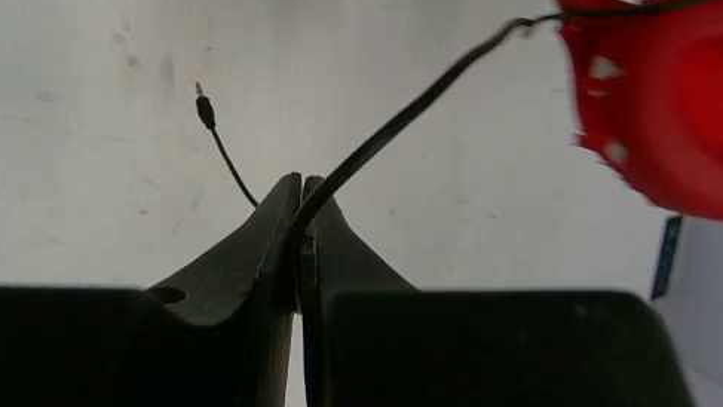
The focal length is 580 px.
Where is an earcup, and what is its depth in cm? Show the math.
Location: (698, 97)
Edges: (691, 8), (691, 213)
Size in pixels = 213 - 8 = 205 px
Real size ~ 7.1 cm
Depth = focal length * real size / size in pixels = 580 * 7.1 / 205 = 20.1 cm
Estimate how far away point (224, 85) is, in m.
0.384
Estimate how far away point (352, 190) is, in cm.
44.9
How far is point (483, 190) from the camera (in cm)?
50.8
